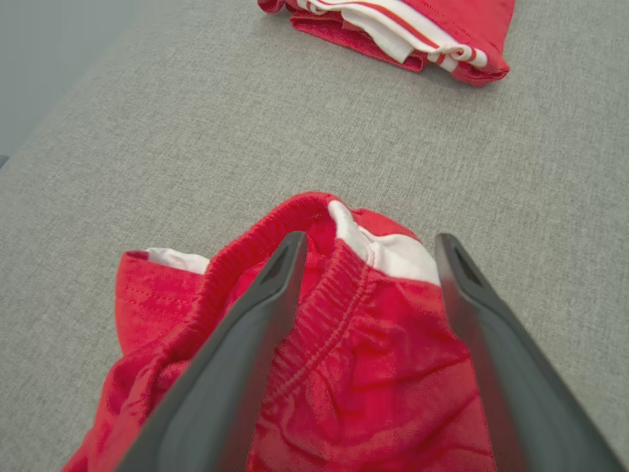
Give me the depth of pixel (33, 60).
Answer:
Approx. 46.9 cm.
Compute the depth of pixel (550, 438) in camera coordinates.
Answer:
Approx. 4.8 cm.
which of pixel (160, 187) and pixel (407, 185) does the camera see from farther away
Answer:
Pixel (160, 187).
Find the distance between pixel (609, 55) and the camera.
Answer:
Approx. 17.6 cm.
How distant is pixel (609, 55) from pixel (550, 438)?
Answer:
Approx. 25.0 cm.
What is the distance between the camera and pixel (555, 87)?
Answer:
Approx. 17.2 cm.
